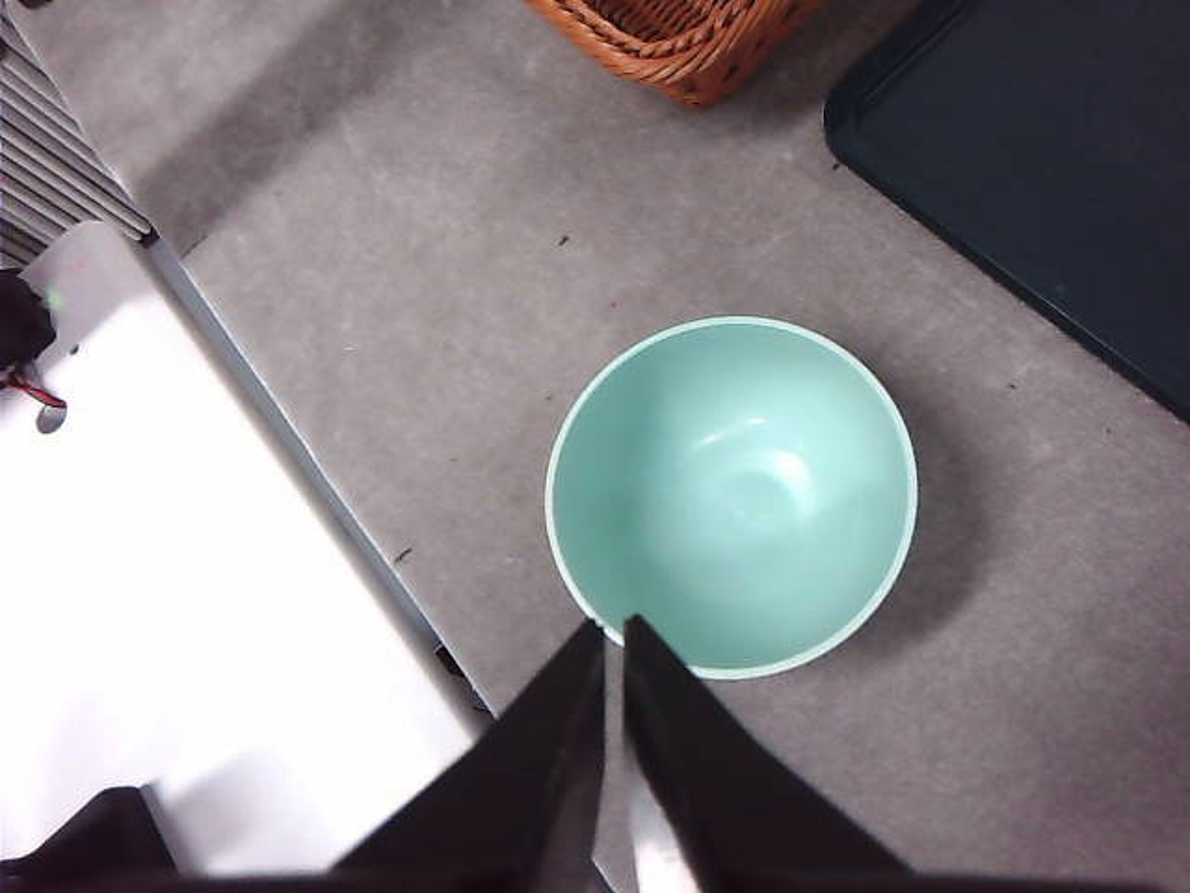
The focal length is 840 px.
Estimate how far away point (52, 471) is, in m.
0.428
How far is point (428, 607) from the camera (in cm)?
34.6
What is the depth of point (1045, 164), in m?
0.326
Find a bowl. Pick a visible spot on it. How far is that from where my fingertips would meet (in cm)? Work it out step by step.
Where the fingertips would meet: at (616, 645), depth ~ 12.3 cm
Bowl: at (729, 493), depth ~ 32.5 cm
Ahead = object depth - fingertip depth = 32.5 - 12.3 = 20.2 cm
Right of the fingertips ~ 4.6 cm
Down from the fingertips ~ -1.0 cm
Distance = sqrt(ahead**2 + right**2 + down**2) = sqrt(20.2**2 + 4.6**2 + (-1.0)**2) = 20.7 cm
